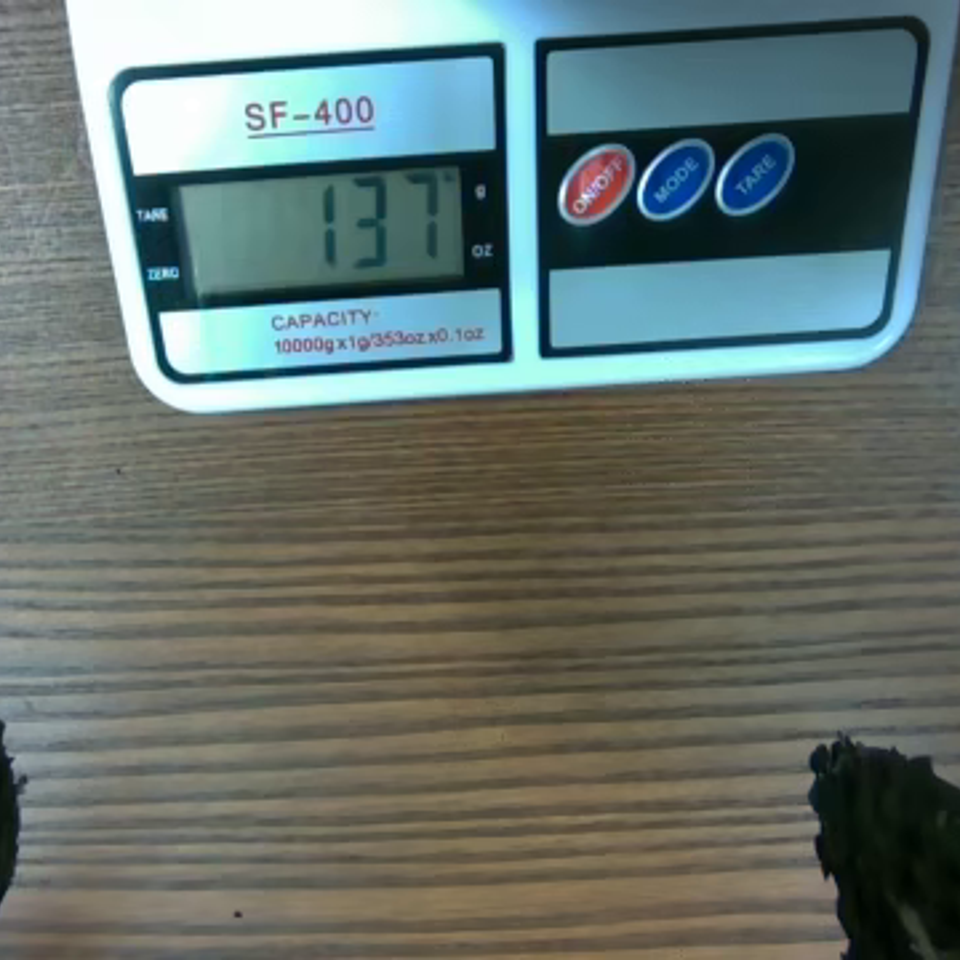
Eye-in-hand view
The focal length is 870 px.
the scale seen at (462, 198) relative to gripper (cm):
right by 0.5, up by 4.9, forward by 9.2
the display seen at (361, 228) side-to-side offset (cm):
left by 1.3
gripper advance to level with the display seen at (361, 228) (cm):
9.1
